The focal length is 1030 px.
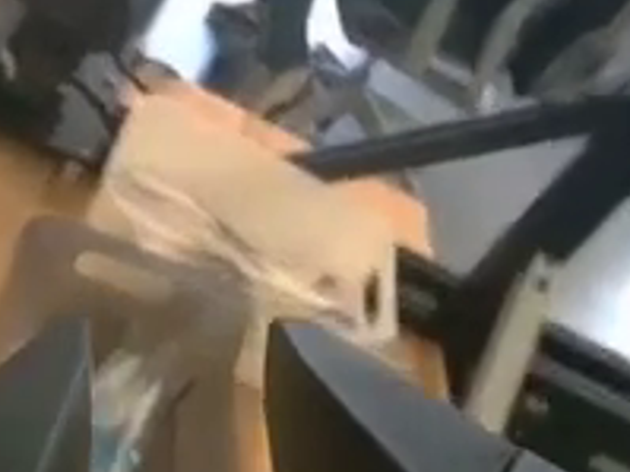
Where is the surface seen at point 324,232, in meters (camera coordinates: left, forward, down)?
(-0.003, 0.713, -0.003)

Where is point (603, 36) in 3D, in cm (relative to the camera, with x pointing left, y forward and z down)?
(-62.4, 243.3, -44.9)

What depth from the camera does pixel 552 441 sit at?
2.788 feet

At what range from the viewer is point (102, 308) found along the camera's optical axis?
56.7cm

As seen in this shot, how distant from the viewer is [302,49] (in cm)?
252.3

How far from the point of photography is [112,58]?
27.15 inches

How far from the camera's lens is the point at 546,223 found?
0.742m

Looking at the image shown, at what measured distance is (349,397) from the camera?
8.7 cm

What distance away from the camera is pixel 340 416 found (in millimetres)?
85

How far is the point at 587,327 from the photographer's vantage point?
9.394ft

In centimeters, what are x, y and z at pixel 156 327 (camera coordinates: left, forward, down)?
(9.0, 57.7, 5.2)

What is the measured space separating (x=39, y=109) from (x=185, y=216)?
0.132 m

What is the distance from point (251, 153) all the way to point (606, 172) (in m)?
0.229

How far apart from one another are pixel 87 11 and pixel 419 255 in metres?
0.339

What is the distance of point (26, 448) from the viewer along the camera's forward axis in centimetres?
7.2
